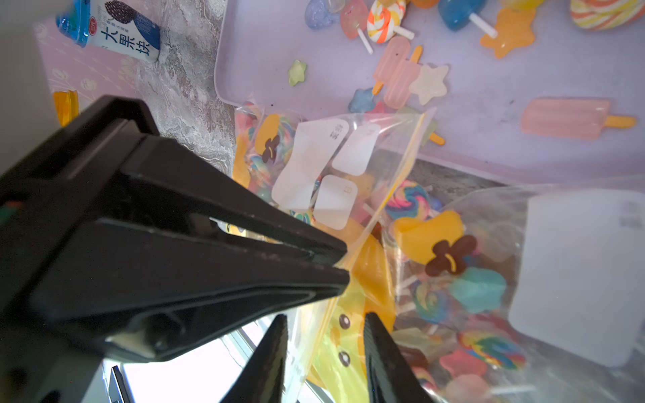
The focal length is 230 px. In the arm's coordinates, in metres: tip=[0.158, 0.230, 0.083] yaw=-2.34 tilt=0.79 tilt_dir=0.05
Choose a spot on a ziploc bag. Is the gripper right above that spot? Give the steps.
Ziploc bag: pixel (518, 274)
Going straight down, the gripper lands at: (361, 300)
Offset right in the picture ≈ 0.065 m
Offset up in the picture ≈ 0.025 m
Picture right, in the arm's axes = (cos(yaw), sin(yaw)) = (cos(-2.34), sin(-2.34)) = (-0.696, -0.718)
Picture up, in the arm's axes = (-sin(yaw), cos(yaw)) = (0.718, -0.696)
Move = offset right * picture right + offset up * picture up = 0.065 * (-0.696, -0.718) + 0.025 * (0.718, -0.696) = (-0.027, -0.064) m
New position = tip + move = (0.158, 0.230) + (-0.027, -0.064) = (0.131, 0.166) m
Length of the move = sqrt((-0.027)^2 + (-0.064)^2) = 0.069 m
Lined up (within 0.02 m)? 0.069 >= 0.02, so no
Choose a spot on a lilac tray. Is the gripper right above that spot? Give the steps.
Lilac tray: pixel (576, 62)
Going straight down, the gripper lands at: (361, 300)
Offset right in the picture ≈ 0.089 m
Offset up in the picture ≈ 0.109 m
Picture right, in the arm's axes = (cos(yaw), sin(yaw)) = (cos(-2.34), sin(-2.34)) = (-0.696, -0.718)
Picture up, in the arm's axes = (-sin(yaw), cos(yaw)) = (0.718, -0.696)
Move = offset right * picture right + offset up * picture up = 0.089 * (-0.696, -0.718) + 0.109 * (0.718, -0.696) = (0.016, -0.140) m
New position = tip + move = (0.158, 0.230) + (0.016, -0.140) = (0.174, 0.090) m
Length of the move = sqrt(0.016^2 + (-0.140)^2) = 0.141 m
Lined up (within 0.02 m)? 0.141 >= 0.02, so no
